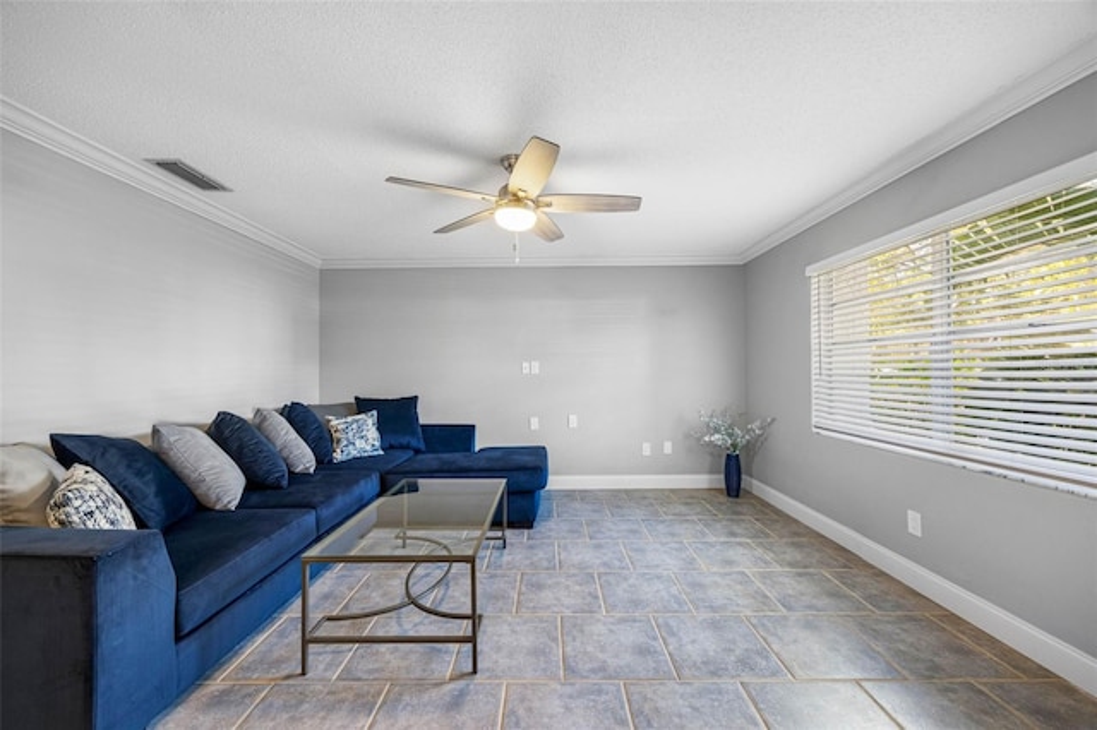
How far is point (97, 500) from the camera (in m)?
1.80
